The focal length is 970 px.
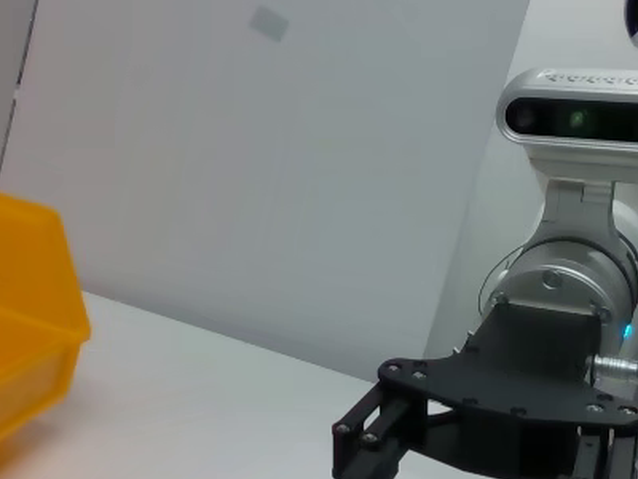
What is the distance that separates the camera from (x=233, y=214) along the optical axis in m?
0.823

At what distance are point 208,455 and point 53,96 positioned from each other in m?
0.393

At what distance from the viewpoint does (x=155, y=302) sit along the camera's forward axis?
2.745 feet

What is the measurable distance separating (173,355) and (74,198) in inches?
7.54

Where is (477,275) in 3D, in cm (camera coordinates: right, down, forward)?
(41.1, 9.3, 252.6)

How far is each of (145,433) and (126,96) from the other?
346mm

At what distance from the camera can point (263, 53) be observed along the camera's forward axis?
803mm

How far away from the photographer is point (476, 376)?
41.7 cm

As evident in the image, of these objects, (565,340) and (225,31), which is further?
(225,31)

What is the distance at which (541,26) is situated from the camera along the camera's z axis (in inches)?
95.56

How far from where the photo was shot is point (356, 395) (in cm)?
74.8

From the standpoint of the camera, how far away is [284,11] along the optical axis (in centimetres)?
79.6

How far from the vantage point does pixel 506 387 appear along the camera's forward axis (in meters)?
0.407

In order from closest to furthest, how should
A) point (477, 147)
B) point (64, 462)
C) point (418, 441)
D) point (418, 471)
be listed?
point (418, 441)
point (64, 462)
point (418, 471)
point (477, 147)

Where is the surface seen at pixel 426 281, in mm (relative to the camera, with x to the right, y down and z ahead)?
(91, 36, 821)

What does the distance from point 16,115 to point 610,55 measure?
1907mm

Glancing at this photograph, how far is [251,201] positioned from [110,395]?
255mm

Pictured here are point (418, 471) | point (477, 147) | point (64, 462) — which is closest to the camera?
point (64, 462)

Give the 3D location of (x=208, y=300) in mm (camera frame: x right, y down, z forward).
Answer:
(-95, 53, 834)

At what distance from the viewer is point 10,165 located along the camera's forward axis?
836mm

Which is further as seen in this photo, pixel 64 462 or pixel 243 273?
pixel 243 273

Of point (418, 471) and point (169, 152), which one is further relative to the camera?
point (169, 152)

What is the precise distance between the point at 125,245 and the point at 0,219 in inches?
12.40
